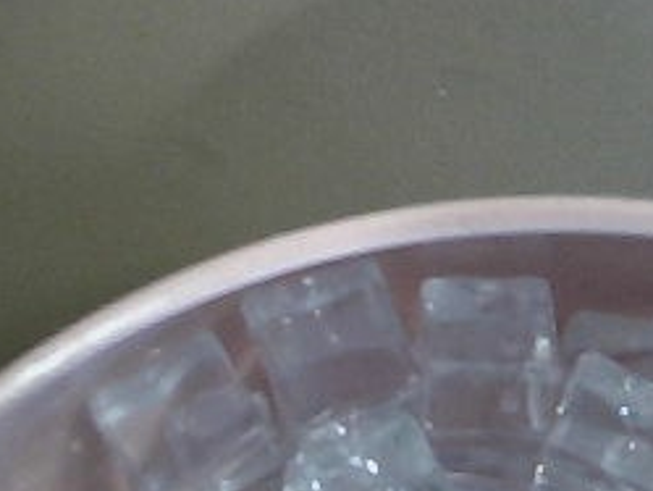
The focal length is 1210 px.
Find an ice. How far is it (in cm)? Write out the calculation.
Position in the image: (192, 437)
Edges: (123, 469), (262, 401)
Apparent size = sqrt((262 - 123)^2 + (469 - 401)^2) = 155 px
Physical size: about 2.4 cm
Distance from the camera = focal length * physical size / apparent size = 1210 * 2.4 / 155 = 18.7 cm
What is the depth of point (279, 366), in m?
0.18
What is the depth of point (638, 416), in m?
0.18
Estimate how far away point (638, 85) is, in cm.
22.2
